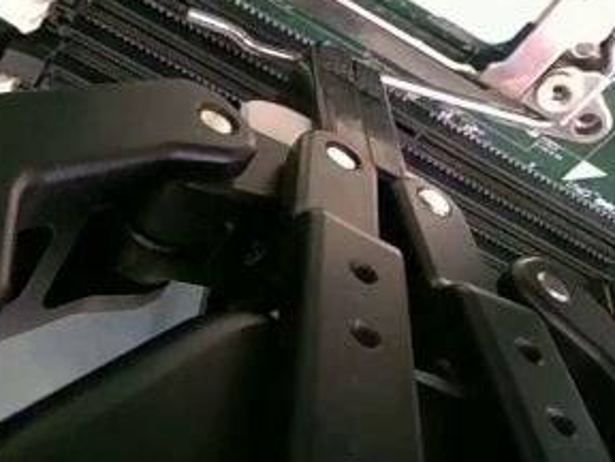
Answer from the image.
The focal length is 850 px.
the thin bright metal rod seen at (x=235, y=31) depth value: 6.3 inches
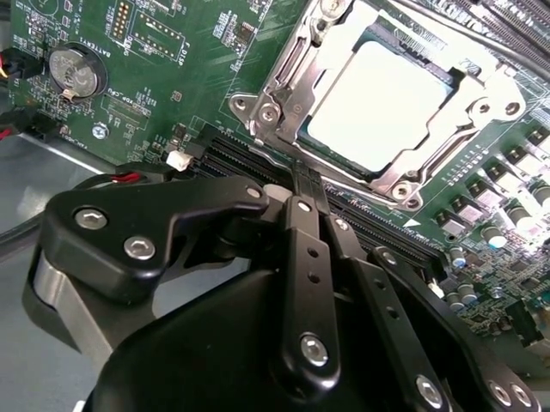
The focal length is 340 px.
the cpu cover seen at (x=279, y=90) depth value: 5.3 inches
